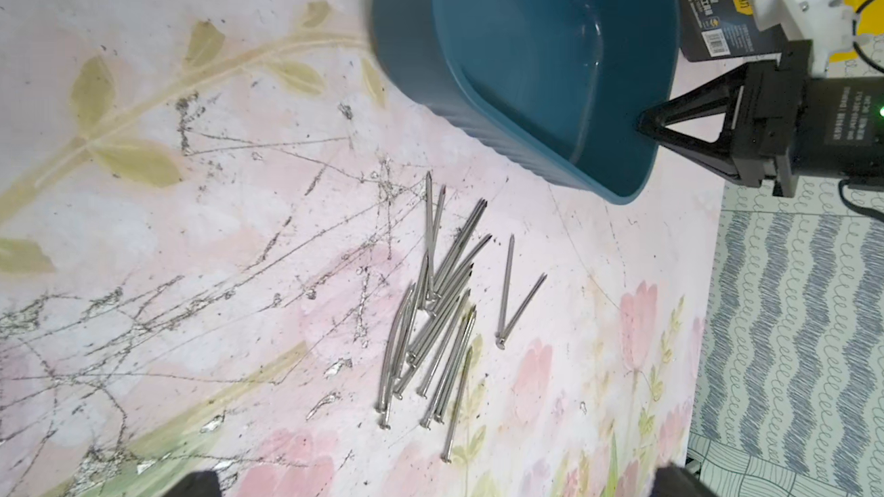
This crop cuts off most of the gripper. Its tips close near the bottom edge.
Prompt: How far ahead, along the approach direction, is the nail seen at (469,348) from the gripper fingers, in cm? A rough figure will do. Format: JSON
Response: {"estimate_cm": 20}

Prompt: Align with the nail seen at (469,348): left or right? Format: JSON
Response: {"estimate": "right"}

